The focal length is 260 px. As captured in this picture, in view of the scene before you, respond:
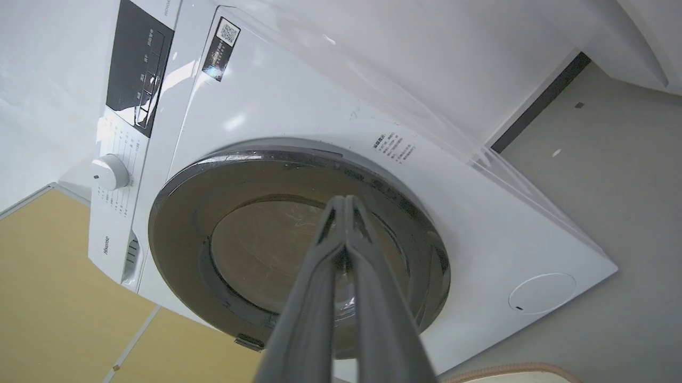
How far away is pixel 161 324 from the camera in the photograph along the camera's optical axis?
1006 mm

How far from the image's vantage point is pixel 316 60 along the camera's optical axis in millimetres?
308

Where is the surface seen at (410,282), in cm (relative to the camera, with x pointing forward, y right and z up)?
(40.2, 10.9, -14.4)

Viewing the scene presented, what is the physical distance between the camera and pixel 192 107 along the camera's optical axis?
0.34m

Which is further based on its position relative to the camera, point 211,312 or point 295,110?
point 211,312

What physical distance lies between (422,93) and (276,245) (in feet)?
2.00

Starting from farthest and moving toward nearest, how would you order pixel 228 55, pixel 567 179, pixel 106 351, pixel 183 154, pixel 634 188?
1. pixel 106 351
2. pixel 567 179
3. pixel 634 188
4. pixel 183 154
5. pixel 228 55

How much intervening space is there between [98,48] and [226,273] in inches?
34.62

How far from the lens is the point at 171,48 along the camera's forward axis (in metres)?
0.31

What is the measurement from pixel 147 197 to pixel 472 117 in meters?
0.85

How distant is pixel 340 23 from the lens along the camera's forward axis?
715 mm

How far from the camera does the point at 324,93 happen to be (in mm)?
306

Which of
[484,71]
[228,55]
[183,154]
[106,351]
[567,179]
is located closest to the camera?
[228,55]

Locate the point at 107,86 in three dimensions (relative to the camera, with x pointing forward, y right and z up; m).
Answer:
(0.356, -0.326, 0.144)

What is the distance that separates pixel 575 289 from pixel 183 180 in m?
0.66

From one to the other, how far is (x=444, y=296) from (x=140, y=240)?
1.782 ft

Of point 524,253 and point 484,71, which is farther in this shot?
point 484,71

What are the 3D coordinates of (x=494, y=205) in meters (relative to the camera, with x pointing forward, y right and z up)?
(0.368, 0.219, -0.023)

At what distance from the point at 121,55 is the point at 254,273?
1.344 ft

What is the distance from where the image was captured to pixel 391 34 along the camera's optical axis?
71.5 cm

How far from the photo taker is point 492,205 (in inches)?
14.54

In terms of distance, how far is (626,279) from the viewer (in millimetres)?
421

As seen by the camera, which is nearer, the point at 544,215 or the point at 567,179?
the point at 544,215
